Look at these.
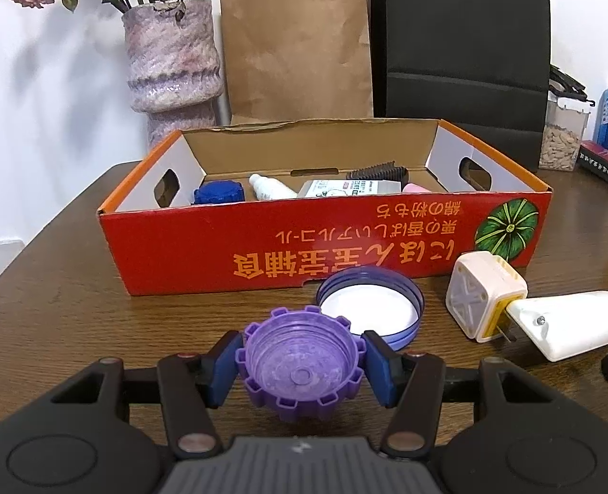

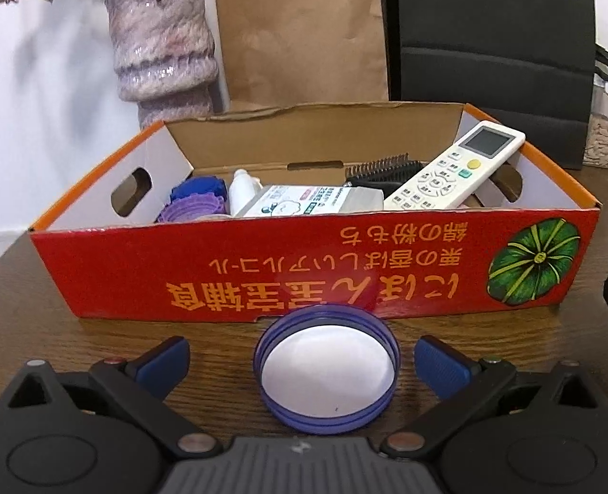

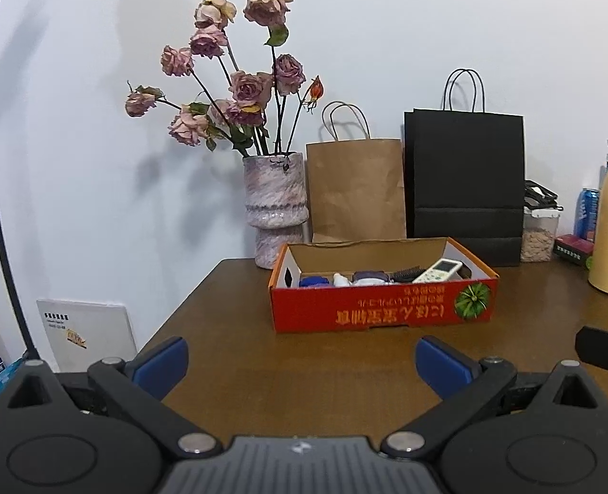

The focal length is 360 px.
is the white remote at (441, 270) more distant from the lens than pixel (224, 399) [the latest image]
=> Yes.
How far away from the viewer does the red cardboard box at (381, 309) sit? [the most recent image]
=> 18.6 inches.
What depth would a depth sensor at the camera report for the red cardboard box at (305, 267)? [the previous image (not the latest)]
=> 6.5 inches.
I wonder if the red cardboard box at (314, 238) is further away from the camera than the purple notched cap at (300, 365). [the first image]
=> Yes.
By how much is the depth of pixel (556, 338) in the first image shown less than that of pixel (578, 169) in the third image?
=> 22.5 inches.
